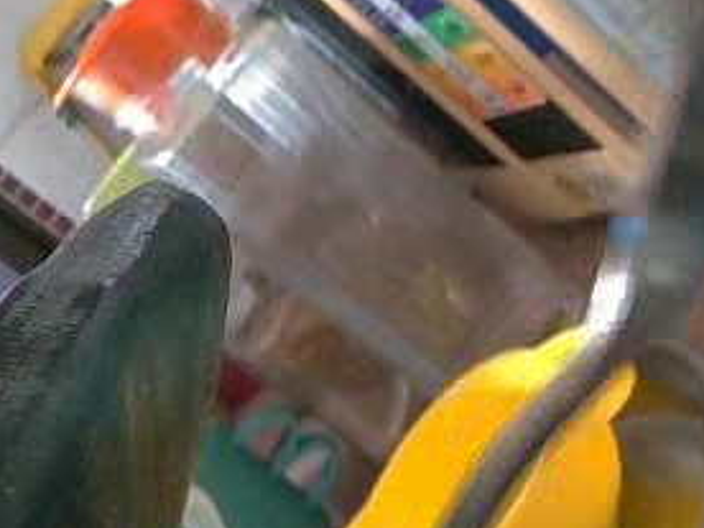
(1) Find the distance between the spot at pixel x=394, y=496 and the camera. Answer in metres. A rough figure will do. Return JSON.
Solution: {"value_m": 0.41}
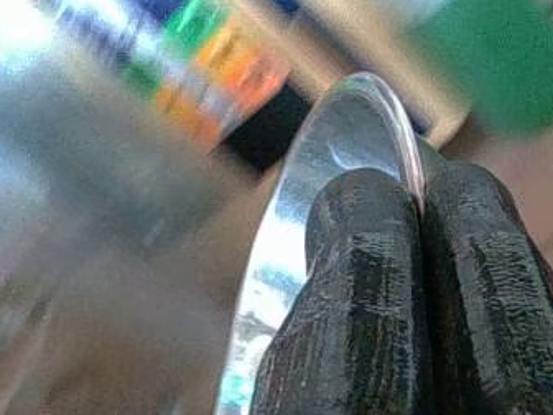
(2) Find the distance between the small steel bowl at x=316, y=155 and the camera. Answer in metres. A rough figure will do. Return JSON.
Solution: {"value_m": 0.18}
